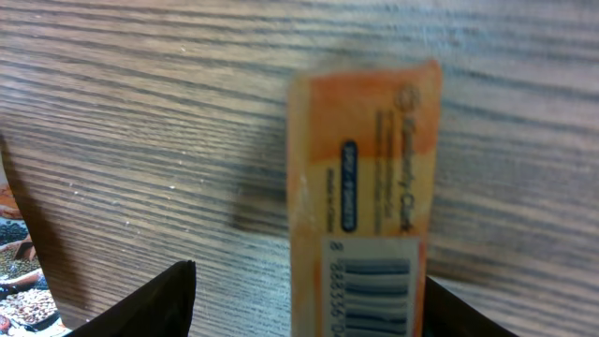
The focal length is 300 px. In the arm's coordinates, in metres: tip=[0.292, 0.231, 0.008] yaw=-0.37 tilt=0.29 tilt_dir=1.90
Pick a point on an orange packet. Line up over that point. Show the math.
Orange packet: pixel (364, 187)
Where the gripper would land: (305, 253)
Error right in the picture ≈ 0.018 m
Error up in the picture ≈ 0.040 m
Picture right, in the arm's axes = (cos(yaw), sin(yaw)) = (cos(-0.37), sin(-0.37)) = (0.932, -0.362)
Picture up, in the arm's axes = (-sin(yaw), cos(yaw)) = (0.362, 0.932)
Move = error right × picture right + error up × picture up = 0.018 × (0.932, -0.362) + 0.040 × (0.362, 0.932) = (0.031, 0.031) m
New position = tip + move = (0.292, 0.231) + (0.031, 0.031) = (0.323, 0.262) m
Distance to move = √(0.031² + 0.031²) = 0.044 m
Lined up already (within 0.02 m)? 0.044 ≥ 0.02, so no
